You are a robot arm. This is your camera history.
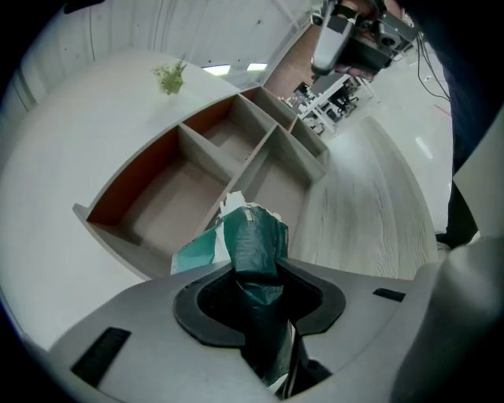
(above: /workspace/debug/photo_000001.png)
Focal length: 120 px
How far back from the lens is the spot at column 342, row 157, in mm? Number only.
486
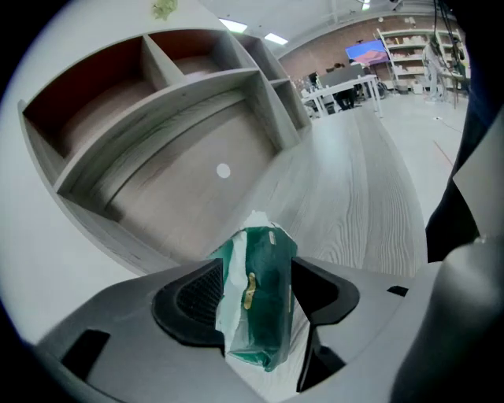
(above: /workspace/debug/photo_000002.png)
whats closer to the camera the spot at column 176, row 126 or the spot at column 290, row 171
spot at column 176, row 126
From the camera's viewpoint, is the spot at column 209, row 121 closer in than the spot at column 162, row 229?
no
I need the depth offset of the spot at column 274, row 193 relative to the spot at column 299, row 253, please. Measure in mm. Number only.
153
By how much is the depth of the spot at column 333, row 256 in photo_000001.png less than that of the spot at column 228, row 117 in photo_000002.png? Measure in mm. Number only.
86
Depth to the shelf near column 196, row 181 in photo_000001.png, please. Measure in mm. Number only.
360
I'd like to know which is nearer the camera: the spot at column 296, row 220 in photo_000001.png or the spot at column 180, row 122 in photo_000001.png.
spot at column 180, row 122 in photo_000001.png
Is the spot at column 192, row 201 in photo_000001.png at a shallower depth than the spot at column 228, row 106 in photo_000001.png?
yes
